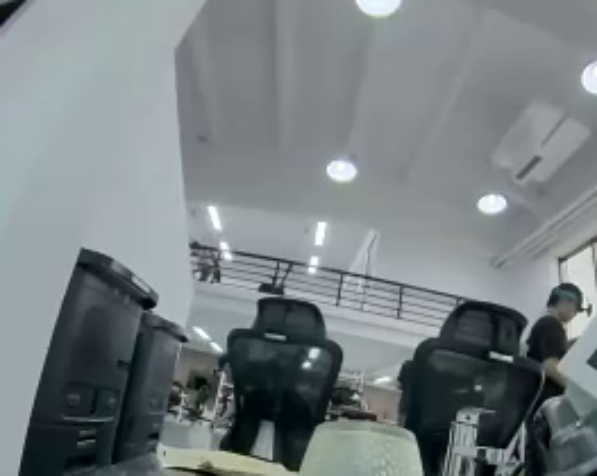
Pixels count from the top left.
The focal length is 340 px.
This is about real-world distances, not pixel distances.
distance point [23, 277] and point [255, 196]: 6.70 meters
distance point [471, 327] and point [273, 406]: 0.83 meters
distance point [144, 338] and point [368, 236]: 6.02 meters
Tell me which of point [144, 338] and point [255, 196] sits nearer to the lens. Point [144, 338]
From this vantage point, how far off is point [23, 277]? 0.54 meters
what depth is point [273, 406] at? 1.30 meters
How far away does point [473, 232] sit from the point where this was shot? 6.99 meters
